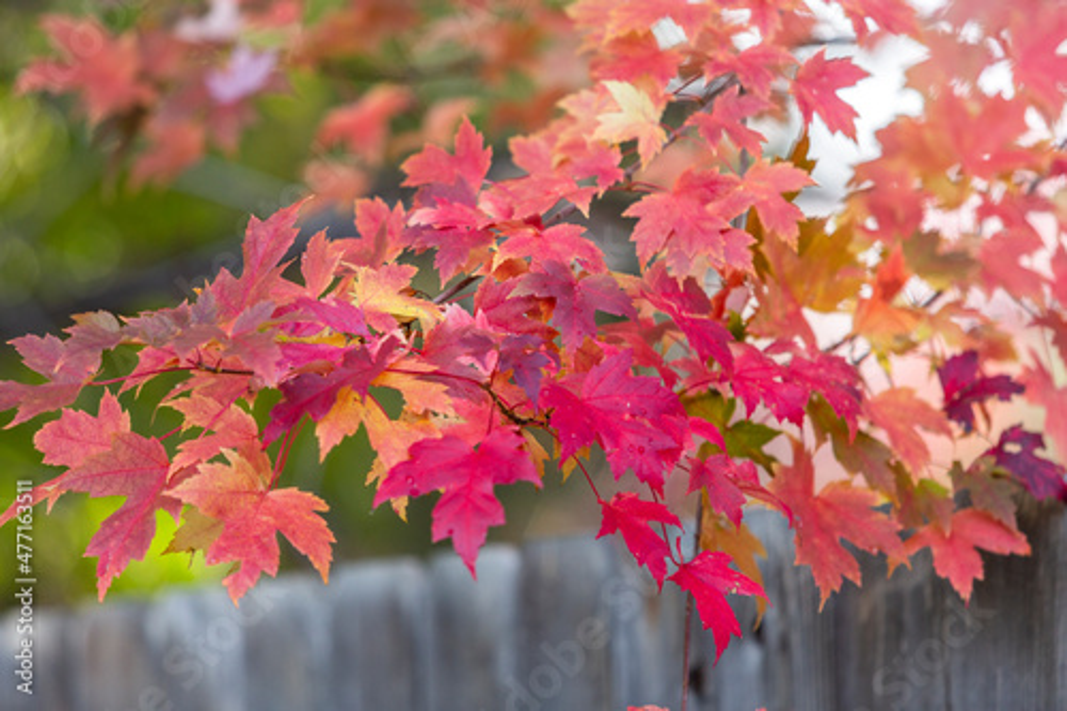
the maple leaf at (462, 485) - width: 90 mm
the maple leaf at (462, 485) depth from viewpoint: 808 mm
